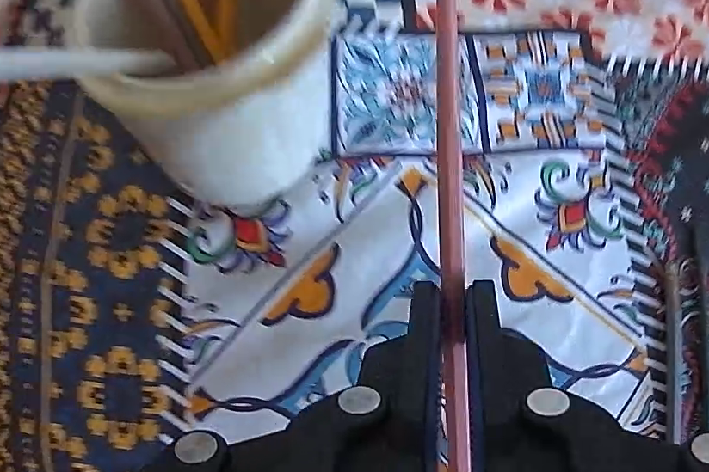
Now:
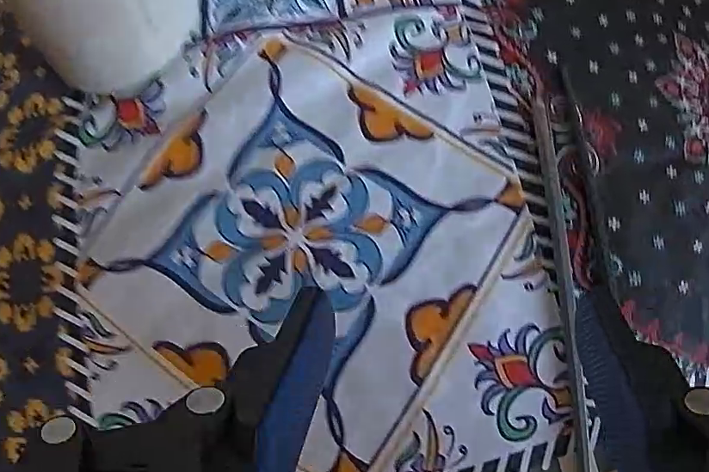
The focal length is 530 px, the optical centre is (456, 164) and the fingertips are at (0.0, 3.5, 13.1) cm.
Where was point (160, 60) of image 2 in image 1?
[286, 179]
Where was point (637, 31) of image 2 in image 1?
out of view
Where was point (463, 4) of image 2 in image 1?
[607, 148]
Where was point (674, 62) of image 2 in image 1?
out of view
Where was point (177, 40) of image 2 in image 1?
[306, 158]
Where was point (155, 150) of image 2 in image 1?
[280, 284]
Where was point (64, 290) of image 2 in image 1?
[170, 416]
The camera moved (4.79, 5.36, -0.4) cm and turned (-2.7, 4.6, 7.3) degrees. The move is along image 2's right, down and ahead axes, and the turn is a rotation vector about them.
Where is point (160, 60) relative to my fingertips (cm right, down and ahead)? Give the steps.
In image 1: (286, 179)
Lens distortion: too large to triangulate
Estimated depth ≈ 20.9 cm
Right of the camera ≈ -13.4 cm
Down from the camera ≈ -4.7 cm
From the fingertips = (right, down, depth) - fingertips = (-13.4, -4.7, 20.9) - (0.0, 3.5, 13.1) = (-13.4, -8.2, 7.8) cm
Between the fingers? no
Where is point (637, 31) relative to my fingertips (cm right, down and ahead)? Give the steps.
In image 1: out of view, so can't triangulate
Estimated depth ≈ 28.0 cm
Right of the camera ≈ 10.2 cm
Down from the camera ≈ -7.5 cm
From the fingertips = (right, down, depth) - fingertips = (10.2, -7.5, 28.0) - (0.0, 3.5, 13.1) = (10.2, -11.0, 14.9) cm
Between the fingers? no
